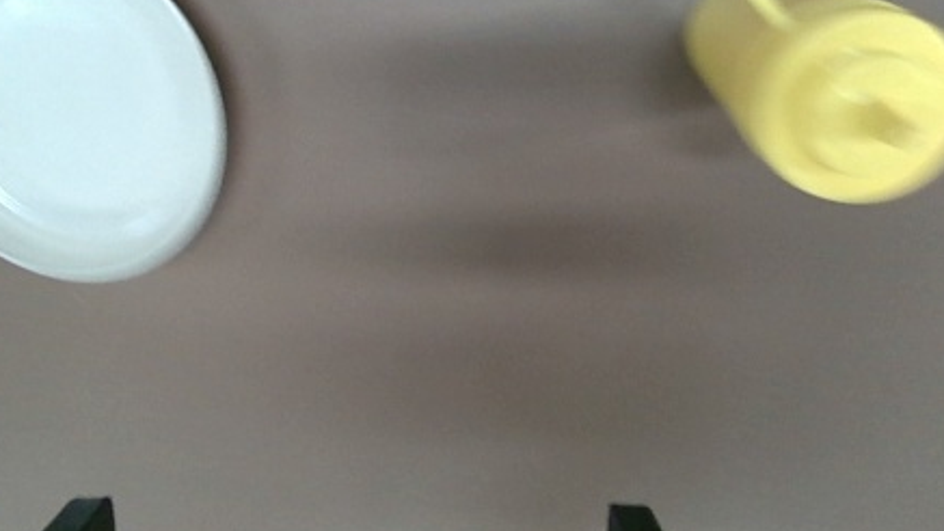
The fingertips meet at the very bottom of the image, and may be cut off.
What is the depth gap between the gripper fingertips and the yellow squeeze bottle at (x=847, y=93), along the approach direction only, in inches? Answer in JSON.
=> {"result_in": 3.7}
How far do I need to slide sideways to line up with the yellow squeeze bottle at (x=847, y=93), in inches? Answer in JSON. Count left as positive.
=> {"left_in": -5.5}
